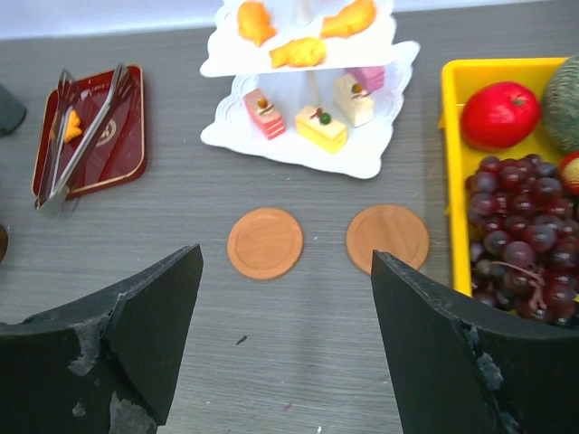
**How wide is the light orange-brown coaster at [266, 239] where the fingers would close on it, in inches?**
Probably around 3.4 inches.

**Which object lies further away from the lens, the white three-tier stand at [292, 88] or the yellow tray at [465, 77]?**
Probably the white three-tier stand.

